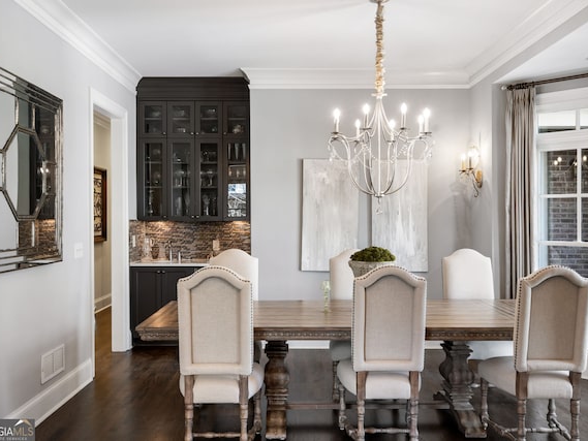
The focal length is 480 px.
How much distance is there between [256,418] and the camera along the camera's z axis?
2980mm

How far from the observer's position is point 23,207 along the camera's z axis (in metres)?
3.04

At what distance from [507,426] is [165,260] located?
12.8 feet

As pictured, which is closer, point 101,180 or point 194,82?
point 194,82

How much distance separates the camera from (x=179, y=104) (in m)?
5.43

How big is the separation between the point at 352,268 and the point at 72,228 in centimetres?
224

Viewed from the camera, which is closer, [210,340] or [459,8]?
[210,340]

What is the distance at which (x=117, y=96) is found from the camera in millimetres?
4846

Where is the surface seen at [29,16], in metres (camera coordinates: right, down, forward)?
(-1.75, -1.36, 3.18)

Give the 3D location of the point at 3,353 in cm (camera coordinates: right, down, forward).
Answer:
(-173, 79, 286)

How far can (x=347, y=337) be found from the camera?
2.79 m

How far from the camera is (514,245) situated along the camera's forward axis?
446 centimetres

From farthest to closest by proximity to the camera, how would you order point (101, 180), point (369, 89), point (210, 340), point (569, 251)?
point (101, 180) > point (369, 89) > point (569, 251) > point (210, 340)

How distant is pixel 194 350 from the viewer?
263 centimetres

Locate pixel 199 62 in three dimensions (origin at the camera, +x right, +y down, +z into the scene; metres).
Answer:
(-0.95, -1.60, 4.83)

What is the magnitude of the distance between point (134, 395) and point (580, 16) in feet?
14.0

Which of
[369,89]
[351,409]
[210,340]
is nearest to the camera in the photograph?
[210,340]

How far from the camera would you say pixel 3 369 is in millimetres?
2863

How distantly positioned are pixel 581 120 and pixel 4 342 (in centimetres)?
478

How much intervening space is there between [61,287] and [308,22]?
2.81 metres

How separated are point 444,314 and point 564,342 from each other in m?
0.71

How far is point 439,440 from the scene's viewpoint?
9.61 ft
